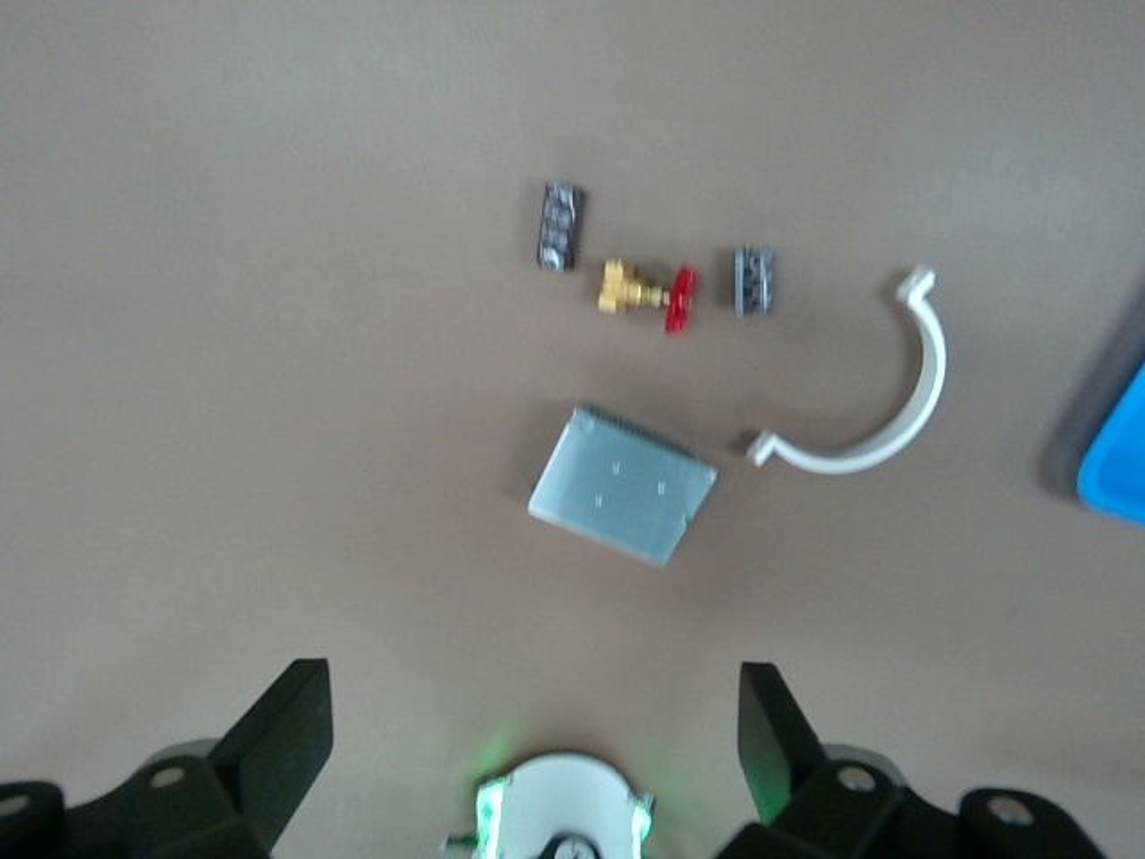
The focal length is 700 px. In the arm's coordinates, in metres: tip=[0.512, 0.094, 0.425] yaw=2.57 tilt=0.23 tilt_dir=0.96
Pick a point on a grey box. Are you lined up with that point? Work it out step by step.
Grey box: at (623, 487)
Where the gripper would land: (569, 347)
Gap right in the picture ~ 0.042 m
Gap up in the picture ~ -0.112 m
Picture right, in the arm's axes = (cos(yaw), sin(yaw)) = (cos(2.57), sin(2.57)) = (-0.841, 0.541)
Picture up, in the arm's axes = (-sin(yaw), cos(yaw)) = (-0.541, -0.841)
Move = gap right * picture right + gap up * picture up = 0.042 * (-0.841, 0.541) + (-0.112) * (-0.541, -0.841) = (0.025, 0.117) m
New position = tip + move = (0.512, 0.094) + (0.025, 0.117) = (0.537, 0.211) m
Length of the move = sqrt(0.025**2 + 0.117**2) = 0.120 m
Lined up (within 0.02 m)? 0.120 >= 0.02, so no
